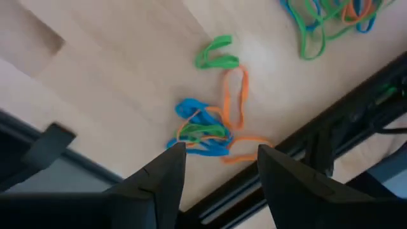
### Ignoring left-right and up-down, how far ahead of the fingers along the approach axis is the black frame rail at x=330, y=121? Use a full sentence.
In the gripper's forward direction, the gap from the tips to the black frame rail at x=330, y=121 measures 5.3 in.

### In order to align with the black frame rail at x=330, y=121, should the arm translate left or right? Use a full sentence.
To line up with the black frame rail at x=330, y=121, the gripper must shift right.

